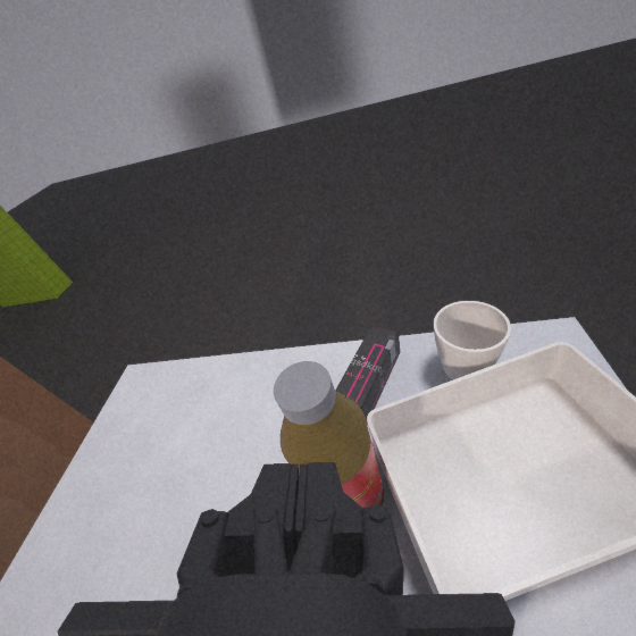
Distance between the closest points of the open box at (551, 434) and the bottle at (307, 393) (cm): 0.5
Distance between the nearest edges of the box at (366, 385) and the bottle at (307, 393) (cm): 3.3
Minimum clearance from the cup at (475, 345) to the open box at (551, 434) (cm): 0.7
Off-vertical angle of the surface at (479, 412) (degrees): 90
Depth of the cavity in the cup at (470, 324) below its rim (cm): 5.8
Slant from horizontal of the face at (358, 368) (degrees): 0
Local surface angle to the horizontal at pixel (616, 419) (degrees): 90
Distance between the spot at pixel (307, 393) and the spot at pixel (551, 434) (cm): 23.1
